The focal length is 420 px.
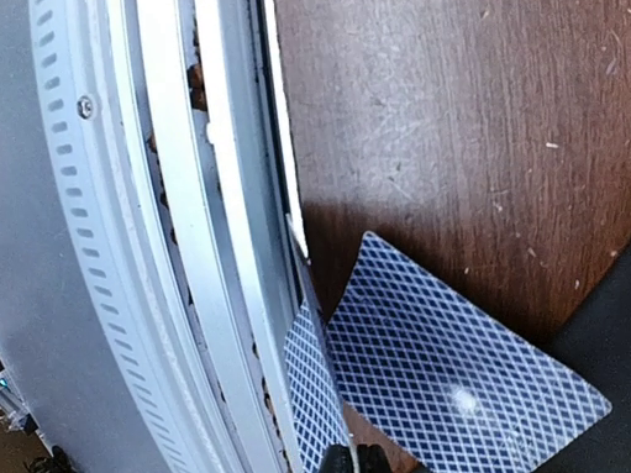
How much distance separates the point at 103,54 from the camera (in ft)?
0.47

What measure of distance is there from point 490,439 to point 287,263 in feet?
0.30

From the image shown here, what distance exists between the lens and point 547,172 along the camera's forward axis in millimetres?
92

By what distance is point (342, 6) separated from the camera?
100 mm

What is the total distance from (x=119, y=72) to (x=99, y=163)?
1.68 inches

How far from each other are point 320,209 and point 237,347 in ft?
0.26

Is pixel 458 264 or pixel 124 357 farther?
pixel 124 357

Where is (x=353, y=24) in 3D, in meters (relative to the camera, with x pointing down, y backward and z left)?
(-0.056, -0.101, -0.009)

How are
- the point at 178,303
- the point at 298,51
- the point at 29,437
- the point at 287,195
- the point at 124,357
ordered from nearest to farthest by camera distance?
the point at 298,51 → the point at 287,195 → the point at 178,303 → the point at 124,357 → the point at 29,437

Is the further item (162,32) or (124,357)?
(124,357)

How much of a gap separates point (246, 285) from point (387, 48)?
96 millimetres

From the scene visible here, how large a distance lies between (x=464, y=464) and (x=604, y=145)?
99 mm

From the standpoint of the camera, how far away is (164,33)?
0.421ft

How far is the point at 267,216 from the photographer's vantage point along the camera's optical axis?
143 millimetres

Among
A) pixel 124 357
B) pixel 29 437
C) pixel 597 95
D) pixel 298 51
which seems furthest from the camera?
pixel 29 437

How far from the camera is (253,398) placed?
181mm

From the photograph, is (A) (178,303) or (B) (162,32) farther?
(A) (178,303)

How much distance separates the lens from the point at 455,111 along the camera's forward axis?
0.10 meters

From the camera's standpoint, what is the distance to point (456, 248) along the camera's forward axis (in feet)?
0.36

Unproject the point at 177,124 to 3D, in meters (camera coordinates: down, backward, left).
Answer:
(-0.039, -0.139, 0.049)

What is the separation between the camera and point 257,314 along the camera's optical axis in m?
0.16

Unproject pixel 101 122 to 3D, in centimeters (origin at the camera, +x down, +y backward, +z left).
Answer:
(-4.7, -15.7, 9.0)

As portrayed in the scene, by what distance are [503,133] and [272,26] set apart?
0.235ft
